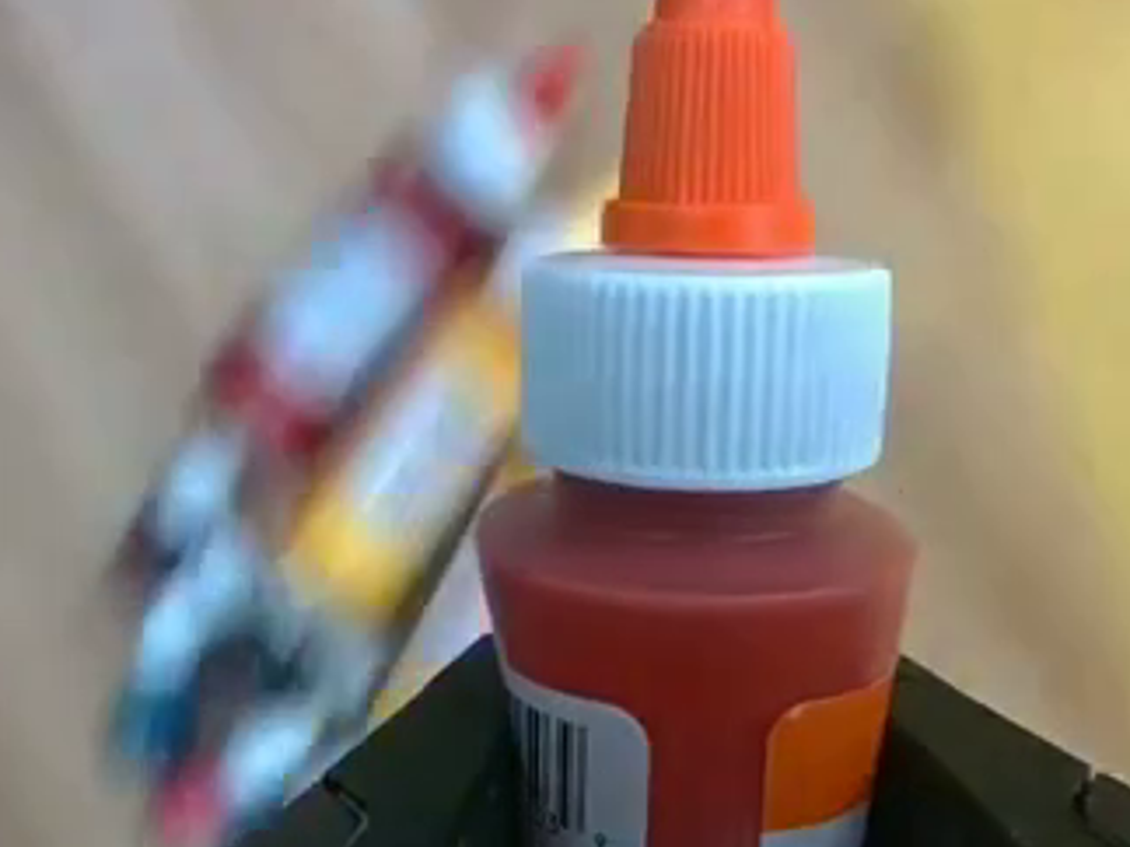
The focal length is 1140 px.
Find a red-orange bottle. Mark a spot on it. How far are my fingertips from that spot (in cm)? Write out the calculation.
Where the fingertips would meet: pixel (694, 692), depth ≈ 10.9 cm
Red-orange bottle: pixel (697, 575), depth ≈ 7.5 cm
Forward = object depth - fingertip depth = 7.5 - 10.9 = -3.4 cm
Right of the fingertips ≈ -0.3 cm
Down from the fingertips ≈ -1.3 cm
Straight-line distance = sqrt(forward^2 + right^2 + down^2) = sqrt((-3.4)^2 + (-0.3)^2 + (-1.3)^2) = 3.7 cm
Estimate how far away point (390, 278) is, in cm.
25.9
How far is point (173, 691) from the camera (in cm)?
27.5
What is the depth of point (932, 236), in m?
0.260
